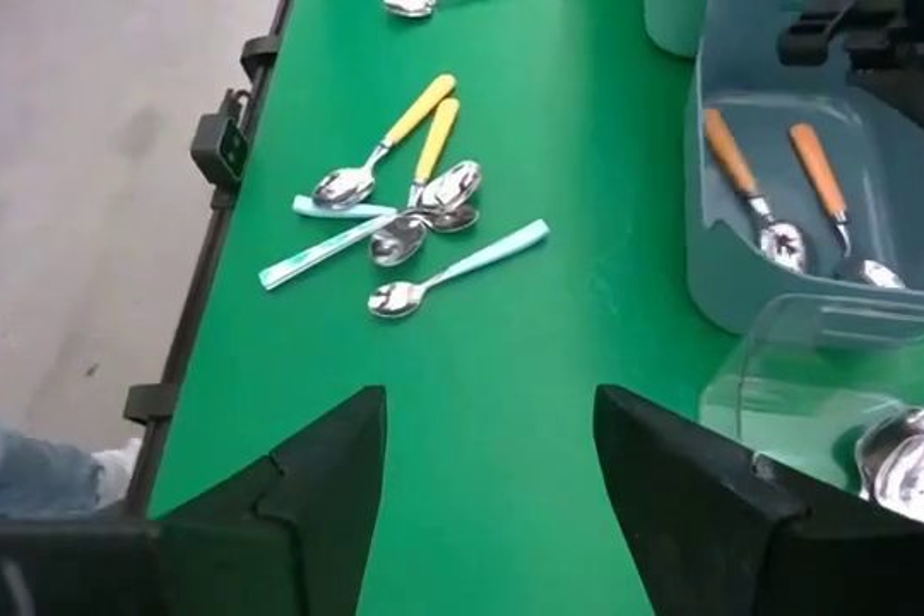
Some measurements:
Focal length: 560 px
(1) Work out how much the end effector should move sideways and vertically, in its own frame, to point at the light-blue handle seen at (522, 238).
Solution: You'd move 5.9 cm to the right and 4.7 cm down.
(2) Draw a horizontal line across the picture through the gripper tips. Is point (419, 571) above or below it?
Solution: Point (419, 571) appears below the gripper tips in the picture.
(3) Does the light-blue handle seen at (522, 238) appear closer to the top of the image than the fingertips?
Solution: Yes.
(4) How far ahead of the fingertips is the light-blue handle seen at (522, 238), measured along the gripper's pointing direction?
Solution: It's 34.4 cm.
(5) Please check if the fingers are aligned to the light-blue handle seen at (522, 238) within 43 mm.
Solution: No
